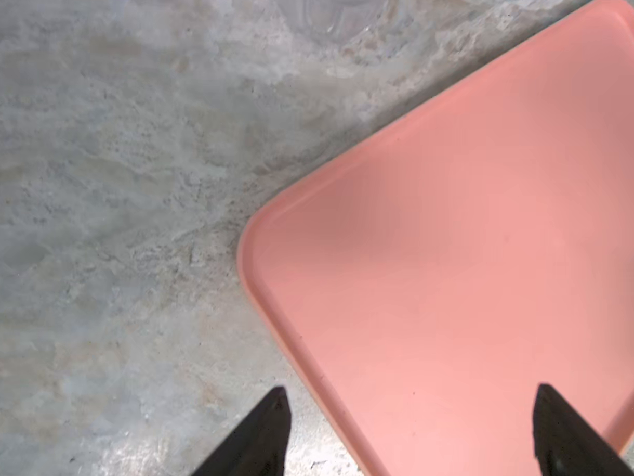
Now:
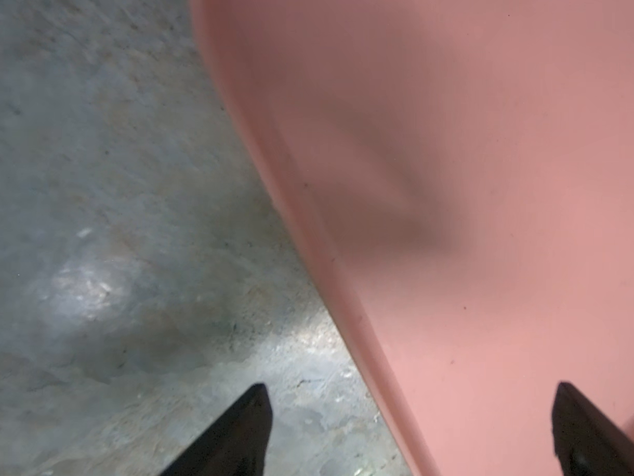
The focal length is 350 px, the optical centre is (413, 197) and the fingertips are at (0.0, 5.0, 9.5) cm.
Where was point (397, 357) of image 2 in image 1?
[372, 436]
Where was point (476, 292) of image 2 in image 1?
[420, 380]
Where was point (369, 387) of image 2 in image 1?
[356, 461]
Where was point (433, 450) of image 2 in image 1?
out of view
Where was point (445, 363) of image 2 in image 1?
[408, 435]
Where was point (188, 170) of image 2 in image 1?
[239, 343]
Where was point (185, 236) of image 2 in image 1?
[239, 380]
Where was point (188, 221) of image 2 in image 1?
[240, 371]
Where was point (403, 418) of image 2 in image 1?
out of view
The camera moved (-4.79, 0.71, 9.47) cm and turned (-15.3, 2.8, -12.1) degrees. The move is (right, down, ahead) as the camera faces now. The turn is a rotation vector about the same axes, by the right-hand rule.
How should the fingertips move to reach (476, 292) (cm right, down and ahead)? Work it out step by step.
Match in image 1: (420, 380)
Lens distortion: small
With the camera's turn undone = (420, 380) rotated by (15.3, -2.8, 12.1) degrees = (377, 270)
Shift in x = 377 - 476 = -99 px
Pixels from centre = 377 - 413 = -36 px
Depth = (focal length × move right - pixels from centre × move ahead) / shift = (350 × (-4.79) - (-36) × 9.47) / (-99) = (-1676.5 - (-340.92)) / (-99) = -1335.58 / (-99) = 13.5 cm
Right of the camera ≈ 2.5 cm
Down from the camera ≈ 3.4 cm
Offset = (right, down, depth) - fingertips = (2.5, 3.4, 13.5) - (0.0, 5.0, 9.5) = (2.5, -1.6, 4.0) cm
Would closing now pinch that exact spot? no
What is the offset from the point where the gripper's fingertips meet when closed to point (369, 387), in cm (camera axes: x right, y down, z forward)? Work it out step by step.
Match in image 1: (356, 461)
Lens distortion: small, but non-square pixels can throw off triangulation
Depth by eye ≈ 12.8 cm
Right of the camera ≈ -1.6 cm
Down from the camera ≈ 6.5 cm
Offset = (right, down, depth) - fingertips = (-1.6, 6.5, 12.8) - (0.0, 5.0, 9.5) = (-1.6, 1.5, 3.3) cm
Would closing now pinch that exact spot? no
